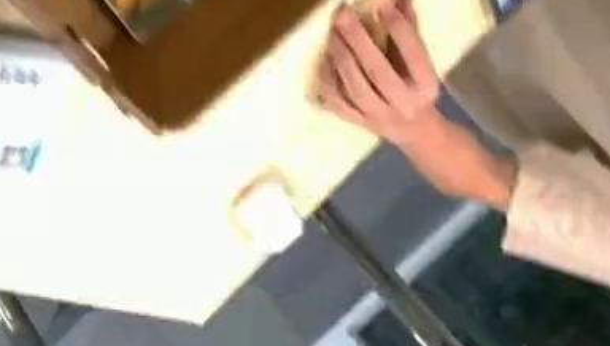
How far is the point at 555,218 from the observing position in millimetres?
783

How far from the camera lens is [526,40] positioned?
2.927ft

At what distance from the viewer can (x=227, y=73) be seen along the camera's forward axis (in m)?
0.304

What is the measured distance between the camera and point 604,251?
78.7 cm

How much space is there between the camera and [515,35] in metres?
0.897
